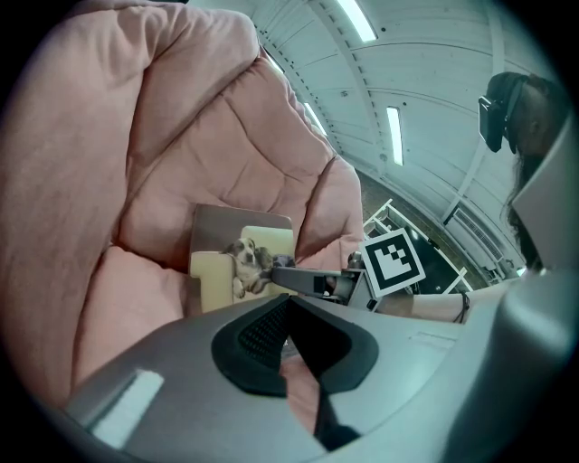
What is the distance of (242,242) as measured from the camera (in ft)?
0.643

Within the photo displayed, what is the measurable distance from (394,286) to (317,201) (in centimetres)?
32.2

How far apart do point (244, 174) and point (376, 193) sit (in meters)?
4.350

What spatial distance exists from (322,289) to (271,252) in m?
0.093

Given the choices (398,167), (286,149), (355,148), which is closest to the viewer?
(286,149)

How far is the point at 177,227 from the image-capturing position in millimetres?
167

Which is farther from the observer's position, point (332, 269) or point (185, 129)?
point (332, 269)

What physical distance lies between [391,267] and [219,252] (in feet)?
0.711

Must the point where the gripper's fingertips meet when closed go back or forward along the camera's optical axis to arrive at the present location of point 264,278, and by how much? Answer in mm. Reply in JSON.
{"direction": "forward", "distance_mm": 84}

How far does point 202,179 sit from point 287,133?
0.715ft

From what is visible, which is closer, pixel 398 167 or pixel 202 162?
pixel 202 162

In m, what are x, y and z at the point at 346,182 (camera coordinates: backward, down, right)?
(-0.427, -0.168, 0.189)

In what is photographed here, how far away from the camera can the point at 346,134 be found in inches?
140.48

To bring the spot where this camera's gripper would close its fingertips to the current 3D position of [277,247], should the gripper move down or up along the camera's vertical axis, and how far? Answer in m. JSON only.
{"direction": "up", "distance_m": 0.029}

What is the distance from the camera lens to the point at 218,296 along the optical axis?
167mm

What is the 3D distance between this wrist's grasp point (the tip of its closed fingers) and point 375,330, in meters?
0.066

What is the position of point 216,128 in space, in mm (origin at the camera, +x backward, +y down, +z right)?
(-193, -184, -131)

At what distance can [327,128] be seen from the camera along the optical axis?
3.951 m

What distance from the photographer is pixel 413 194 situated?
2.852 m

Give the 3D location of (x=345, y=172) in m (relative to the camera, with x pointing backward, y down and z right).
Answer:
(-0.441, -0.211, 0.192)

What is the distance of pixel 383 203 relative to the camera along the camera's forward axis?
337.2 centimetres

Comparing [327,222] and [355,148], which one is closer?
[327,222]

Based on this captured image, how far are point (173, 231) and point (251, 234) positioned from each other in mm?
117

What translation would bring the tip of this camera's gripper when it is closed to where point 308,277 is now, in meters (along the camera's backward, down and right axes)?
(-0.064, 0.006, 0.015)

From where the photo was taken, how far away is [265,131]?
0.260m

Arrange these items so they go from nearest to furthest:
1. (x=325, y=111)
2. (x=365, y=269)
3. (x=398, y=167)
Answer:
(x=365, y=269)
(x=398, y=167)
(x=325, y=111)

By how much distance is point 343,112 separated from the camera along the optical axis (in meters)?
2.835
